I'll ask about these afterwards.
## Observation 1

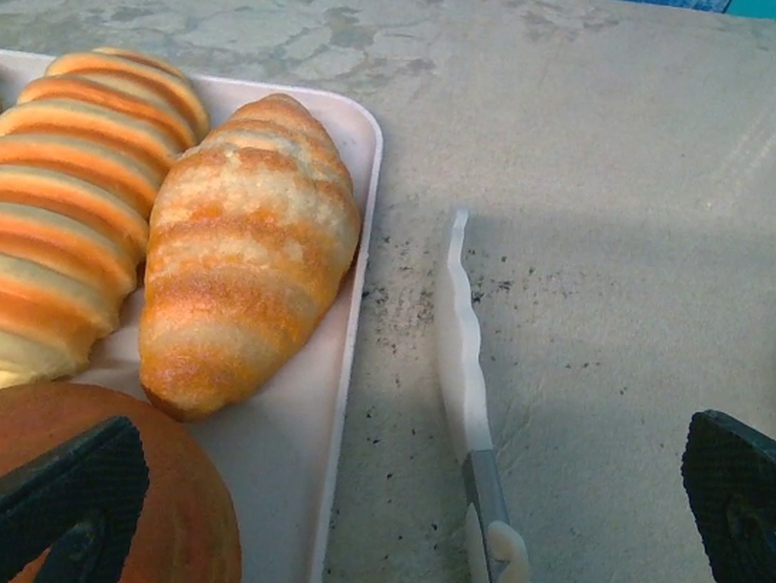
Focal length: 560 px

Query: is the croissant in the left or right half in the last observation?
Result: left
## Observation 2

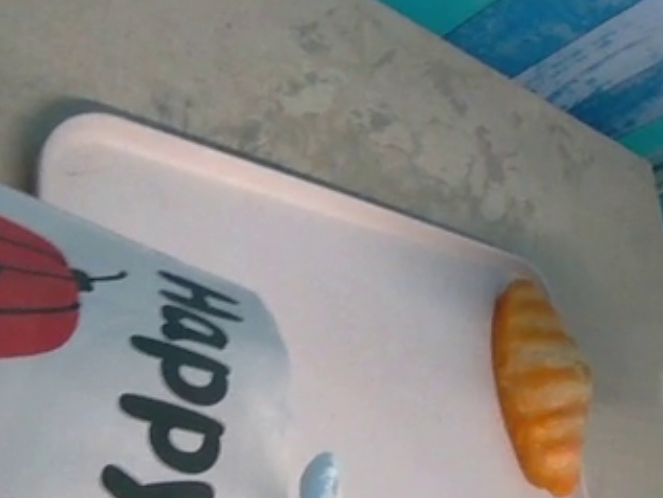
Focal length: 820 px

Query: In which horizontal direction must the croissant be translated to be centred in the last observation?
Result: left
